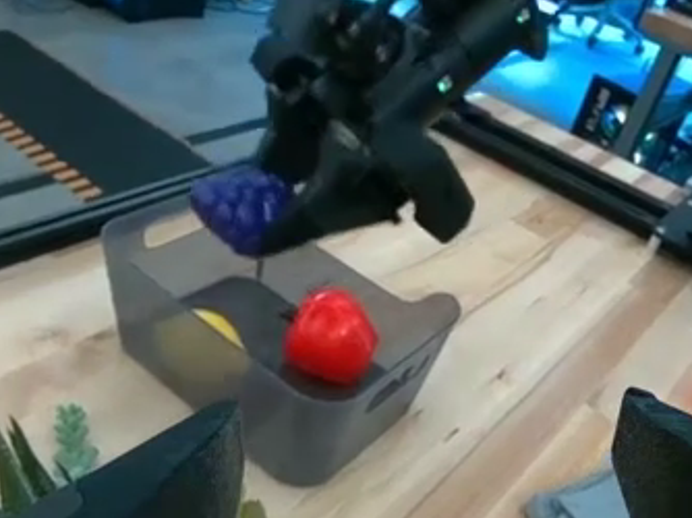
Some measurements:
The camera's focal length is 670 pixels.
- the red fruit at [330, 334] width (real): 0.057 m
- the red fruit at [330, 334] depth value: 0.421 m
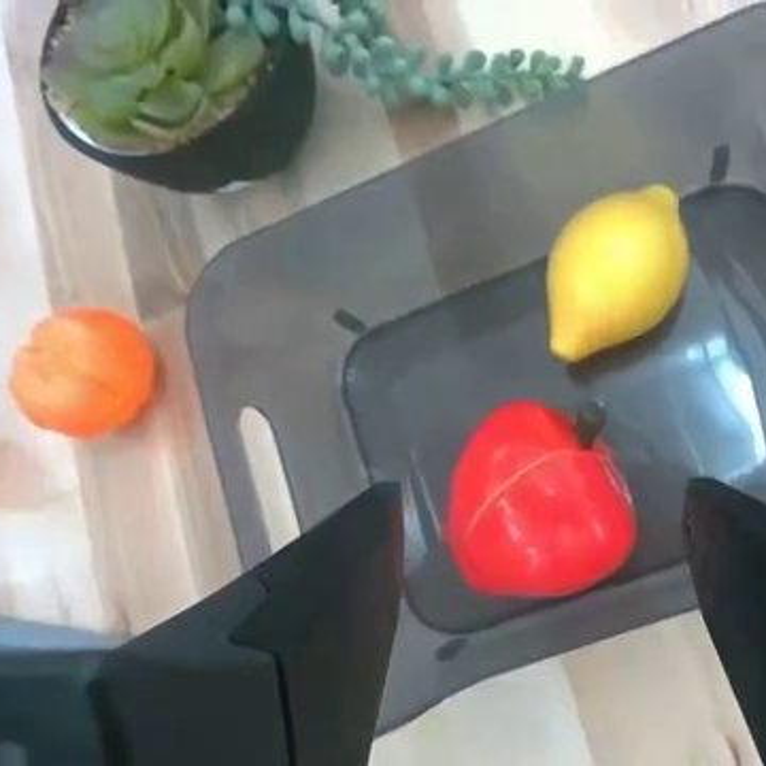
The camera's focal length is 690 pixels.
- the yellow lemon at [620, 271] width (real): 0.047 m
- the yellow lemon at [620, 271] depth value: 0.212 m
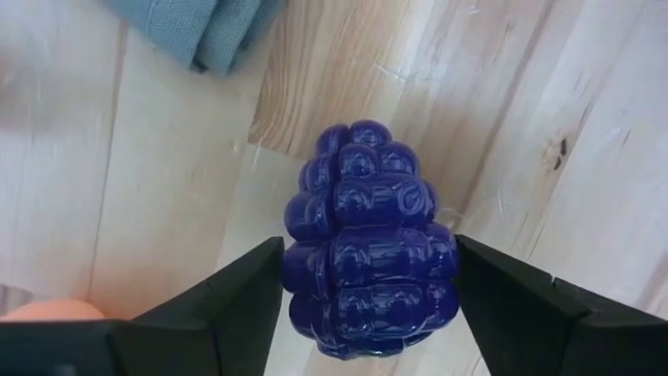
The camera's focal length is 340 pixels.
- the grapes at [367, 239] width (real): 0.041 m
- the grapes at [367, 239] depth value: 0.079 m
